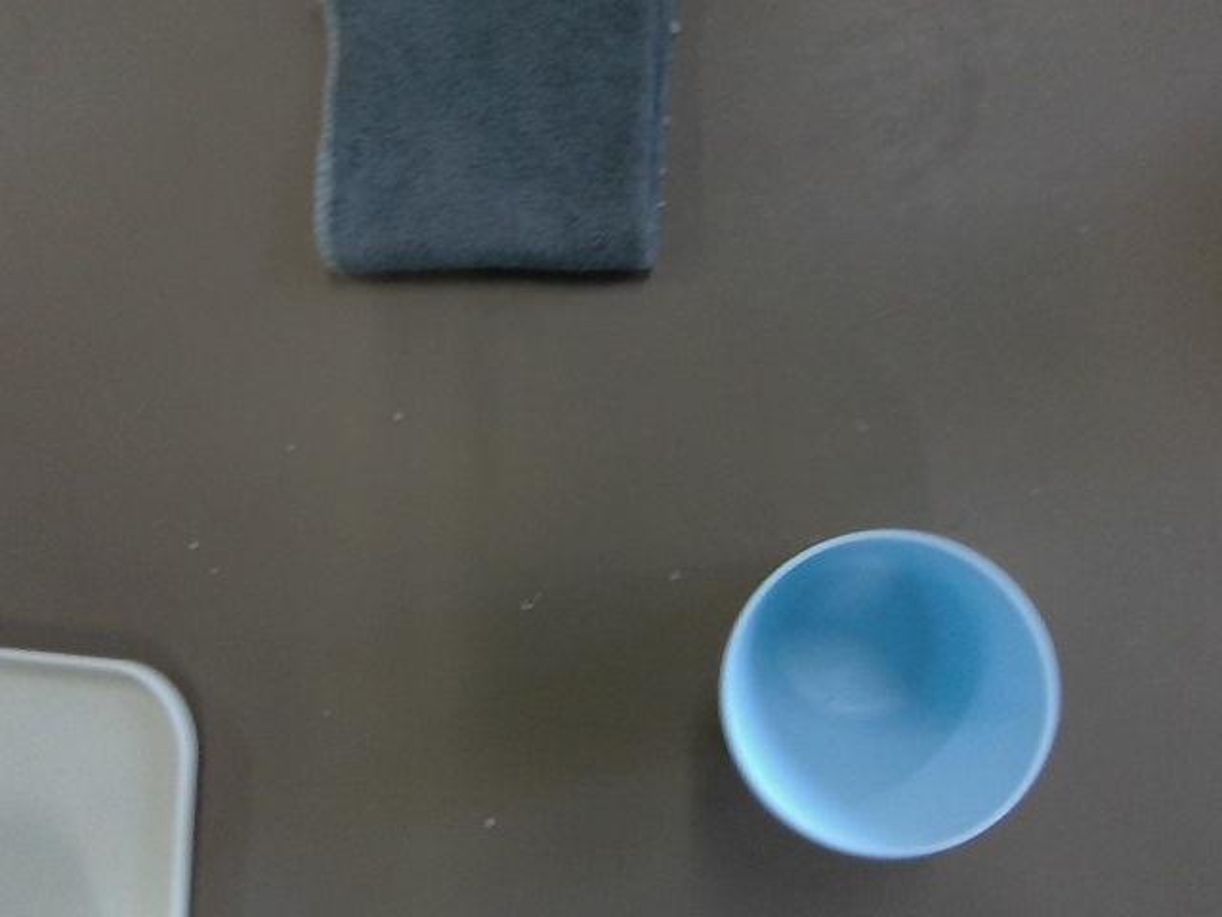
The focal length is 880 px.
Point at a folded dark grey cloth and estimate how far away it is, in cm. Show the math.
Pixel: (497, 134)
Edges: (321, 138), (663, 138)
Span in pixels = 663 - 321 = 342 px
Actual span: about 12.5 cm
Depth = focal length * actual span / span in pixels = 880 * 12.5 / 342 = 32.2 cm
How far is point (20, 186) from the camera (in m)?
0.36
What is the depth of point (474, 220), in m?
0.31
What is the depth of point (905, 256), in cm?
29.4
